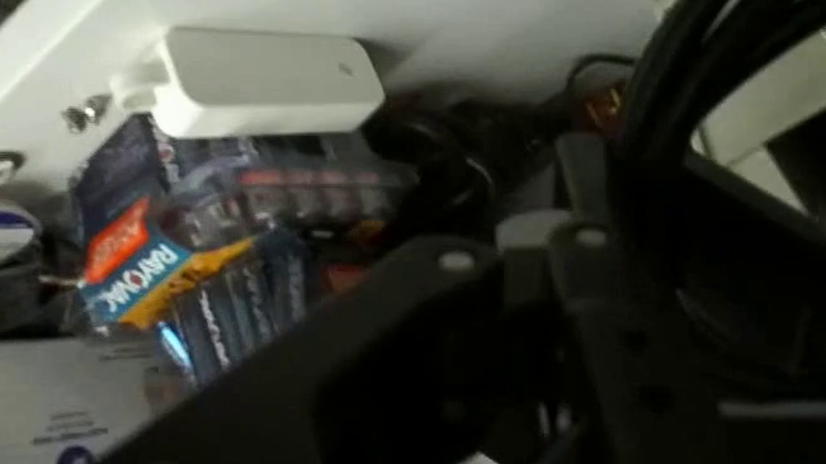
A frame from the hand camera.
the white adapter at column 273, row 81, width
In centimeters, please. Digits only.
3.0

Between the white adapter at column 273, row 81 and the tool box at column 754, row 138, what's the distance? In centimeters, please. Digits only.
14.0

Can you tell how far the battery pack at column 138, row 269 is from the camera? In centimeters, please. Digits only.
26.4

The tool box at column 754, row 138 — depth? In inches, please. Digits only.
10.6

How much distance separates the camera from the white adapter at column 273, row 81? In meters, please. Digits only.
0.266

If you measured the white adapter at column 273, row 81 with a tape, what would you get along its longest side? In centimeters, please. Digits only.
7.8

